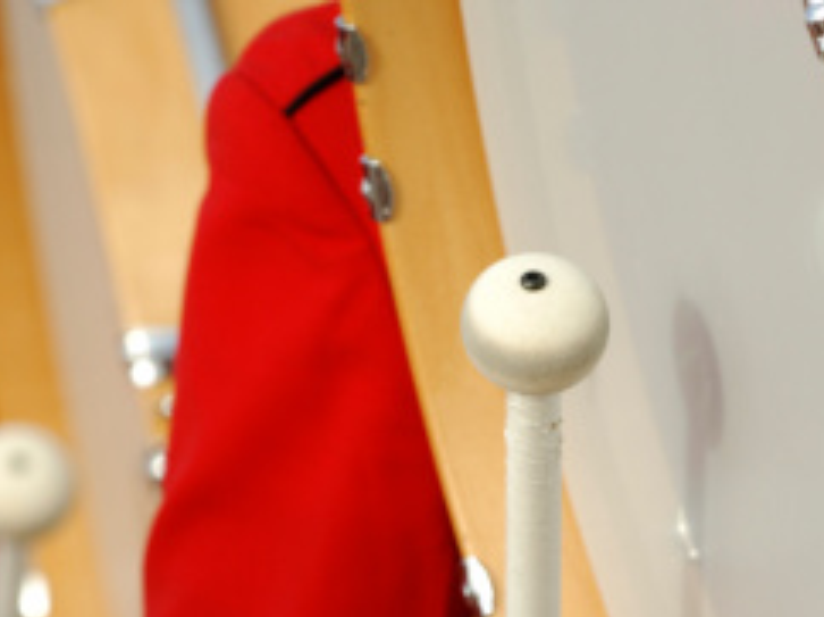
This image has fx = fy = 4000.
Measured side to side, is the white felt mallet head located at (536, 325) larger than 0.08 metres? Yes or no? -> no
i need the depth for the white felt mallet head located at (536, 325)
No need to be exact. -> 128 centimetres
